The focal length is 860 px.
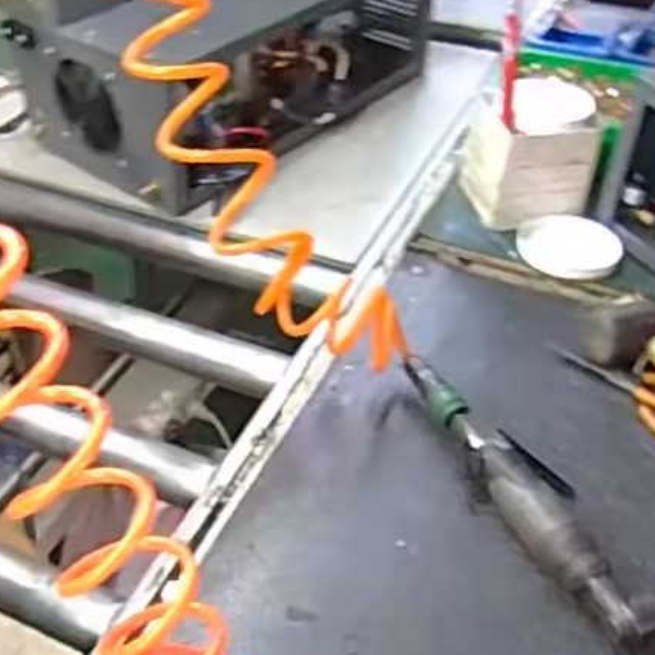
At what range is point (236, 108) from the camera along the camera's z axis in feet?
3.573

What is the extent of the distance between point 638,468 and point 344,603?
27.2 cm

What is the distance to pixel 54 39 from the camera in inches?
37.35

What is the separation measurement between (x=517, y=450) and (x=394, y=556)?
4.95 inches

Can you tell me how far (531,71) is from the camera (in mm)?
1123

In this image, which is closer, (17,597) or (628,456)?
(17,597)

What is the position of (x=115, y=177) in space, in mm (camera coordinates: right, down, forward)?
(-254, -178, 1019)

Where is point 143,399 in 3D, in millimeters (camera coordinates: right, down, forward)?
(-239, 94, 1094)

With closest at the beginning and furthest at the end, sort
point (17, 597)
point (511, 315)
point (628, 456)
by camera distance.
point (17, 597) < point (628, 456) < point (511, 315)

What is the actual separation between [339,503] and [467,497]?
0.330 feet

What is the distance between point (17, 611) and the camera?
614 millimetres

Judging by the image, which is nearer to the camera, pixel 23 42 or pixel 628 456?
pixel 628 456

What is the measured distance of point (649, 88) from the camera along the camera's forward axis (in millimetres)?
830

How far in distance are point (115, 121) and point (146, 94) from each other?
0.055m

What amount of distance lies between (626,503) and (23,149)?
81.7 centimetres

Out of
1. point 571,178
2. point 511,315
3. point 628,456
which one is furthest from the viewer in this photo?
point 571,178

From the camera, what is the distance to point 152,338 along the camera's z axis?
85.8 centimetres

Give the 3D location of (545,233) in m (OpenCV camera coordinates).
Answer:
(0.226, -0.096, 0.918)

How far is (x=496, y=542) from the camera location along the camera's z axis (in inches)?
25.44

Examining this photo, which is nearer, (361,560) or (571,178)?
(361,560)

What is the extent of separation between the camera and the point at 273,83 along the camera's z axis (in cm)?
119.1

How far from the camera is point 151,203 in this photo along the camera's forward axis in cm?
99.2

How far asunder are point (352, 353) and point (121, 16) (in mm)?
454
